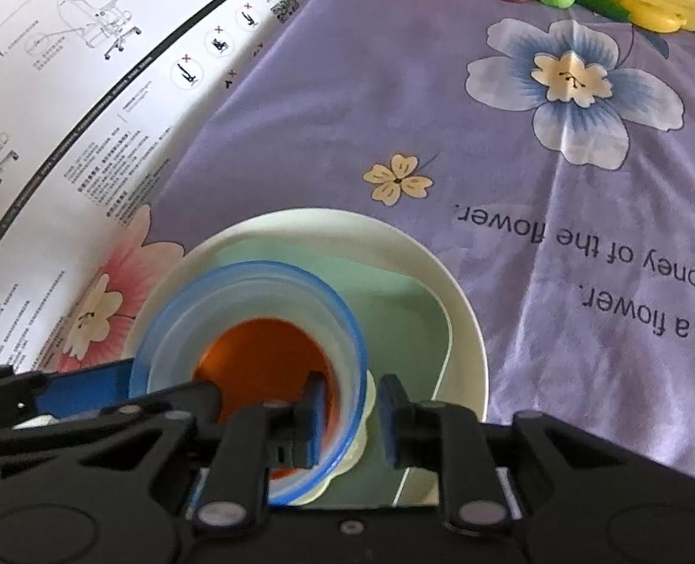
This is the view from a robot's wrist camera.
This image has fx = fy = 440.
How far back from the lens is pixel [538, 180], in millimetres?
237 millimetres or so.
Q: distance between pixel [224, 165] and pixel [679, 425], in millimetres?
Estimated: 316 millimetres.
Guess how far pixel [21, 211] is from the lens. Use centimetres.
Roughly 26.9 centimetres.
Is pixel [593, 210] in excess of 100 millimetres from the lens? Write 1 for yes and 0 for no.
1
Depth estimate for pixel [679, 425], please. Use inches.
Depth: 6.4 inches.
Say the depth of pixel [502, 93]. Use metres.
Pixel [502, 93] sits about 0.274 metres away.
